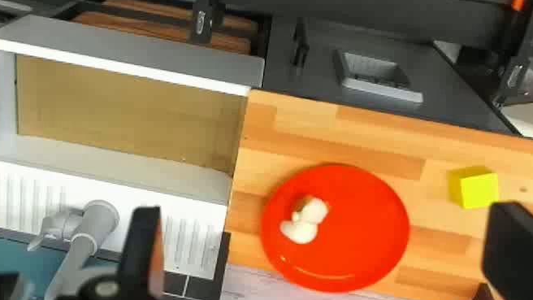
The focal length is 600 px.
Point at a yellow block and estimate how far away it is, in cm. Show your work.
Pixel: (472, 181)
Endpoints: (471, 166), (476, 207)
Span in pixels = √((476 − 471)² + (207 − 166)²) = 41 px
Physical span ≈ 5.0 cm
Distance = focal length × physical span / span in pixels = 600 × 5.0 / 41 = 73.2 cm
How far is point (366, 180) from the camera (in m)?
0.74
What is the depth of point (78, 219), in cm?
80.3
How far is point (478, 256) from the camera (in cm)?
76.8
